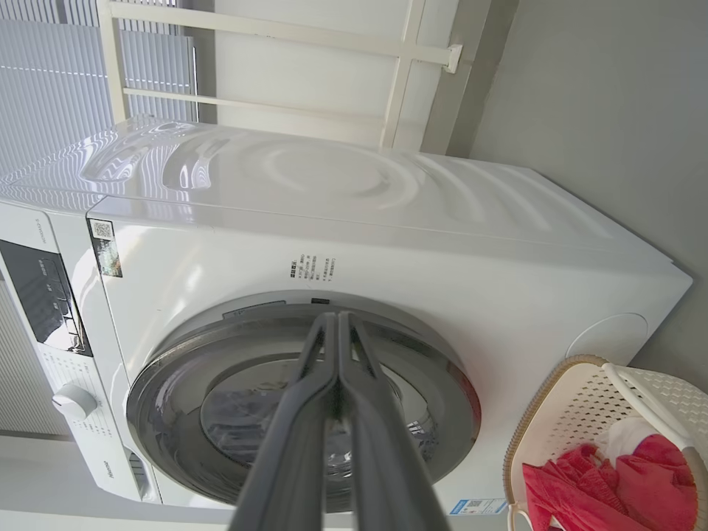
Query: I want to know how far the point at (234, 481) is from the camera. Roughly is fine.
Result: Approximately 21 in
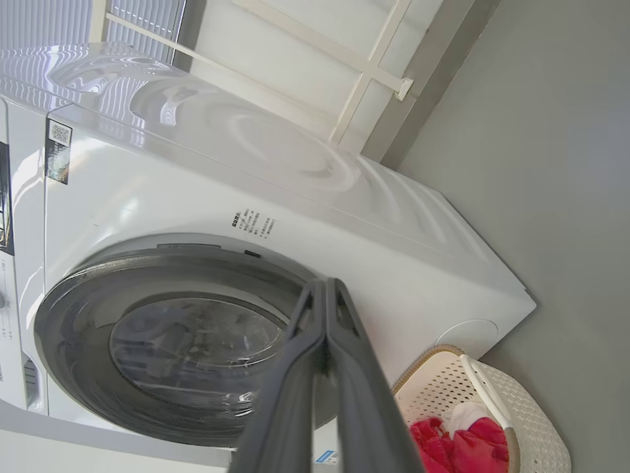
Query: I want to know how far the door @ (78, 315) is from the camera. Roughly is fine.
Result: Approximately 16 in
